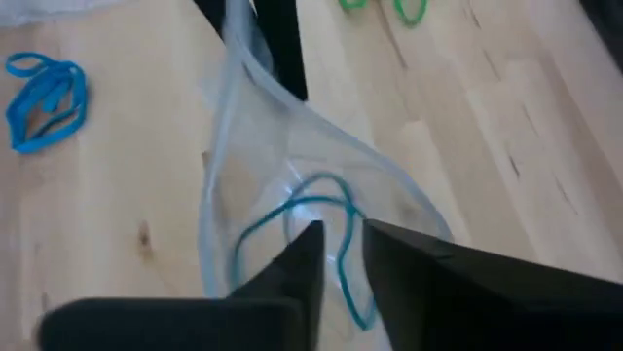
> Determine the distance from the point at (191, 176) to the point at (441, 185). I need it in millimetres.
189 millimetres
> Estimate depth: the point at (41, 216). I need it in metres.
0.224 metres
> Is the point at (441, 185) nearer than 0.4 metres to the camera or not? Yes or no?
yes
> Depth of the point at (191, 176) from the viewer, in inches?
9.3 inches
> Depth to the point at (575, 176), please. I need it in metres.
0.244 metres
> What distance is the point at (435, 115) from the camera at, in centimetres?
25.5 centimetres
